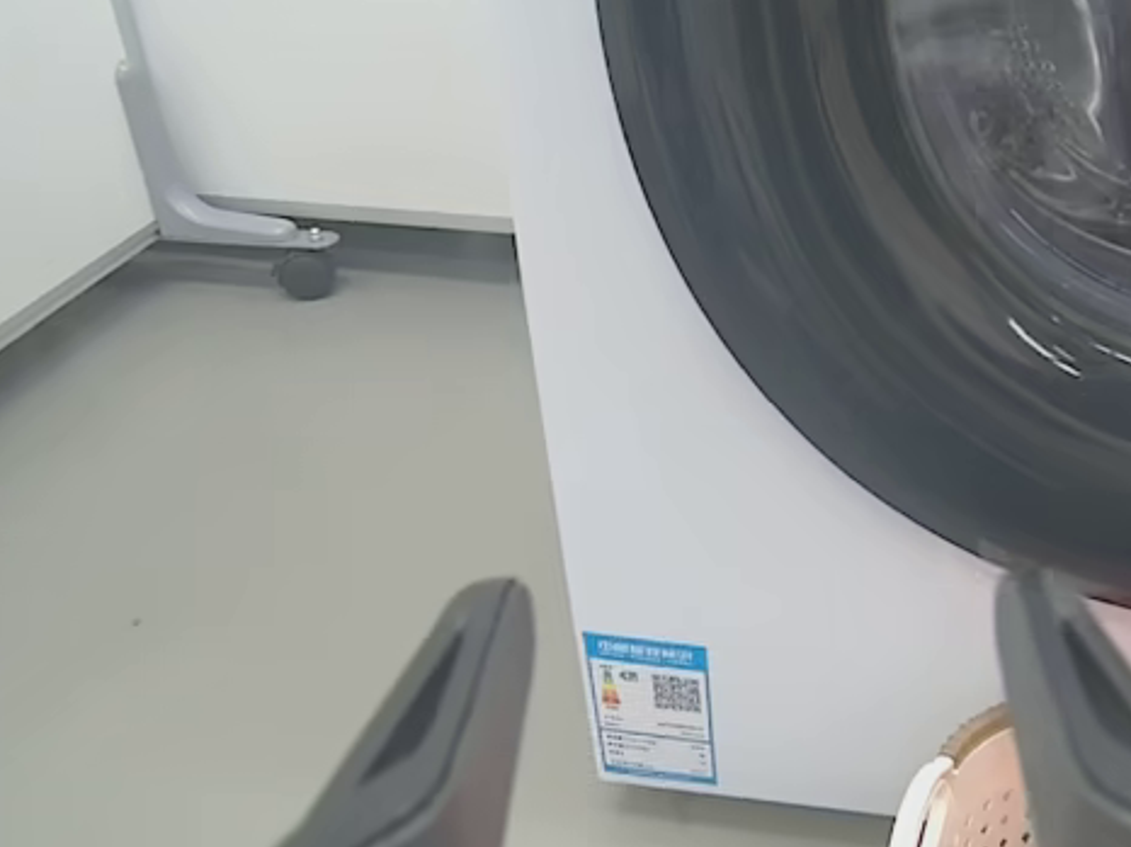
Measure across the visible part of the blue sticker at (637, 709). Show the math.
Real size ≈ 6.3 cm
Edges: (590, 713), (709, 704)
Size in pixels = √((709 − 590)² + (713 − 704)²) = 119 px
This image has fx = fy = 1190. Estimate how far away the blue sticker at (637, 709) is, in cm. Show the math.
Distance from the camera = focal length × real size ÷ size in pixels = 1190 × 6.3 ÷ 119 = 63.0 cm
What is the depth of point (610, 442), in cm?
52.0
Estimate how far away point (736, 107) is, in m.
0.41
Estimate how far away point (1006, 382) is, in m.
0.44
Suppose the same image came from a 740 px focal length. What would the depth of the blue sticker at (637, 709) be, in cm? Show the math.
Distance from the camera = focal length × real size ÷ size in pixels = 740 × 6.3 ÷ 119 = 39.2 cm
